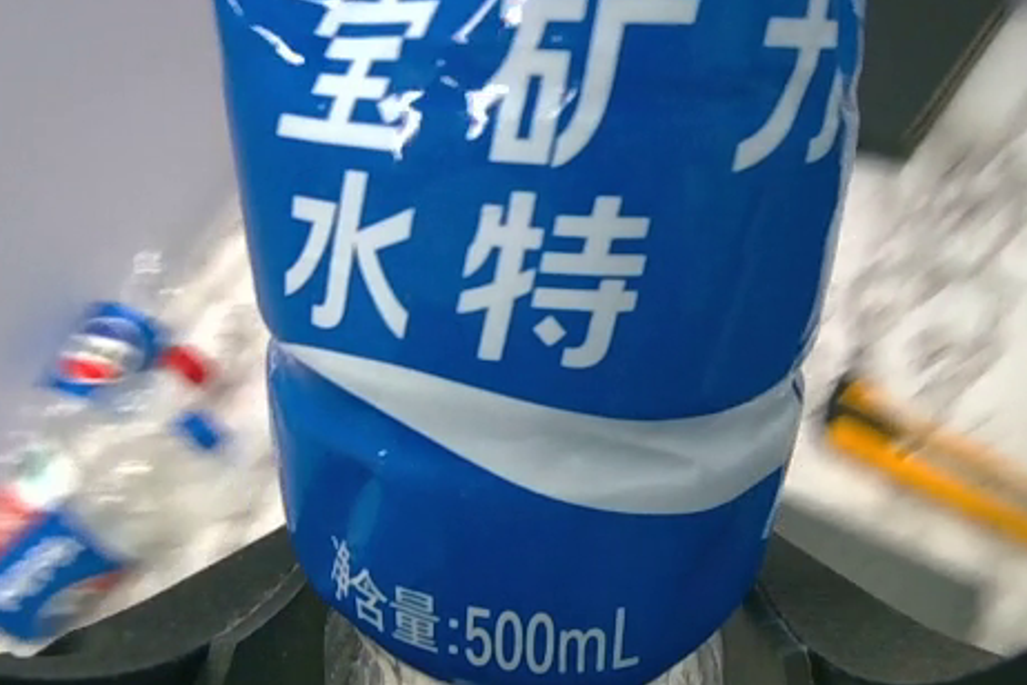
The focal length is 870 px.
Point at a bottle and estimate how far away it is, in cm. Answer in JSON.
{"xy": [543, 65], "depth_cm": 5.9}
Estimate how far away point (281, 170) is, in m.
0.067
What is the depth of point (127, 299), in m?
0.698
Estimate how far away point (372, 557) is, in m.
0.072
